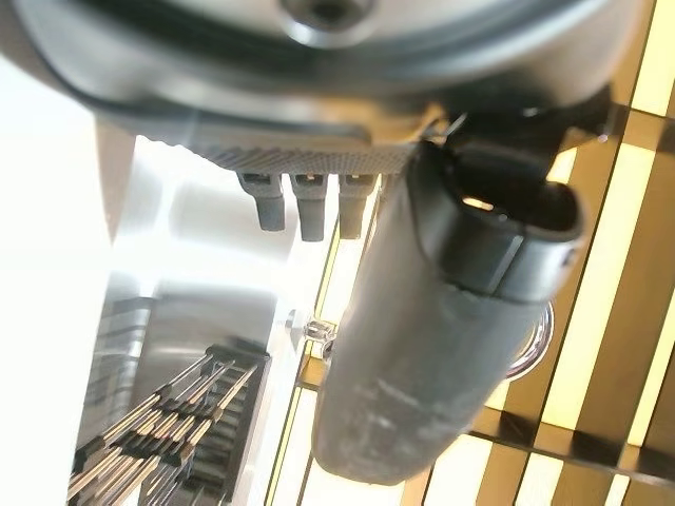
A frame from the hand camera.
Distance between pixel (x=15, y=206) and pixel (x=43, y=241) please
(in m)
Just about 0.010 m.
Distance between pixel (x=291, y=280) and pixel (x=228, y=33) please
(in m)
Just about 0.433 m.
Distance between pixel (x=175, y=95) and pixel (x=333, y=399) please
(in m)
Just about 0.063 m.
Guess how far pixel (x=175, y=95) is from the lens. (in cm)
Roughly 5.0 cm from the viewpoint.
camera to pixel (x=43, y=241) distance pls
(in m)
It's 0.069 m away.
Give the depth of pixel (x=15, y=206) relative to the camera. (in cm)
Estimated at 6.1 cm.
